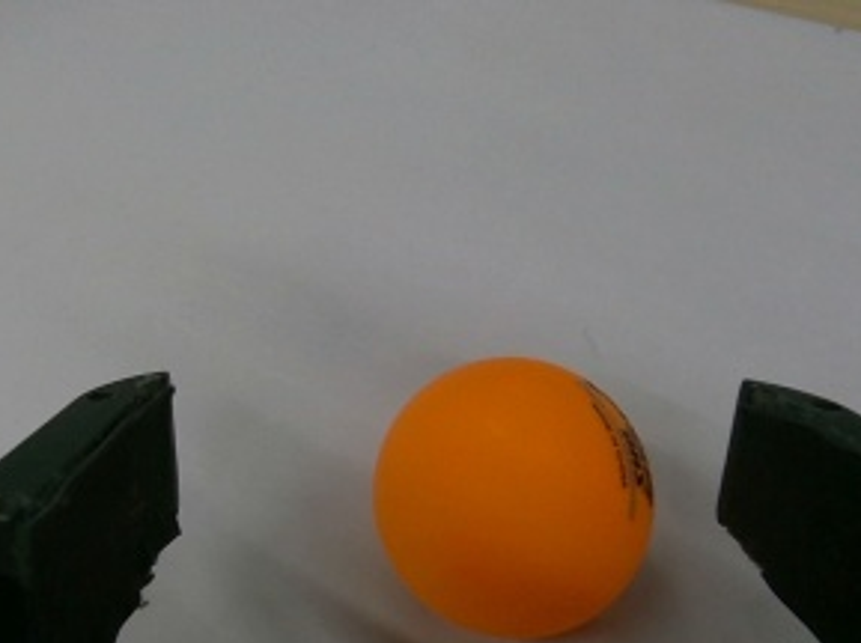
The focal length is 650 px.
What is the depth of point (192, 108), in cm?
18.5
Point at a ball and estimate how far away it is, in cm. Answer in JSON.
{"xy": [516, 495], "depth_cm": 8.4}
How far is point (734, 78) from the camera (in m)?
0.183
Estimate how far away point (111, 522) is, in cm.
7.3
